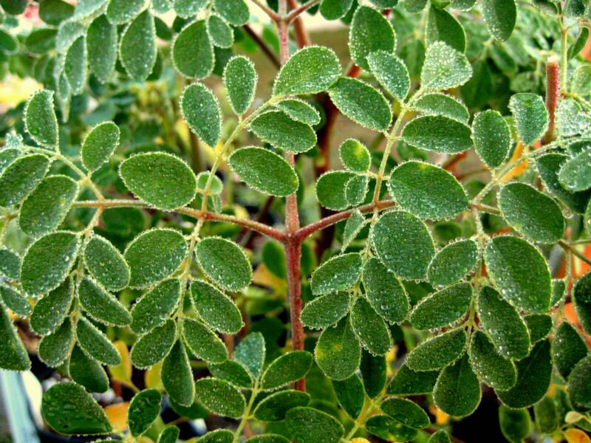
Estimate the distance between the camera and the reddish stem at (552, 96). Answer in a sentence.
Answer: The reddish stem at (552, 96) sits about 9.2 inches away.
Estimate the distance between the camera and the green leaflet at (427, 190). Answer in a sentence.
Answer: The green leaflet at (427, 190) sits about 8.2 inches away.
Estimate the distance between the camera and the thin branch at (190, 214). Answer in a sentence.
Answer: The thin branch at (190, 214) sits about 8.9 inches away.
Estimate the distance between the camera and pixel (318, 283). Answer in a sentence.
Answer: Pixel (318, 283) sits about 8.6 inches away.
